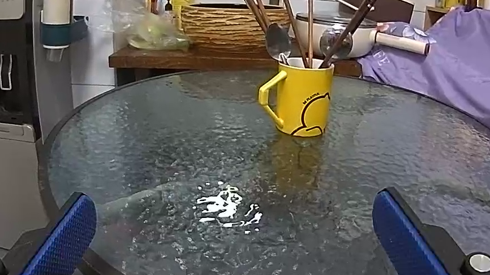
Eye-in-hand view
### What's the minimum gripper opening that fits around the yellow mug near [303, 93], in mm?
Around 110 millimeters.

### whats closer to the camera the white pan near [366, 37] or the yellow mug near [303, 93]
The yellow mug.

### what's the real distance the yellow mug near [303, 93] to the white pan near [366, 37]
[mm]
Around 664 millimeters.

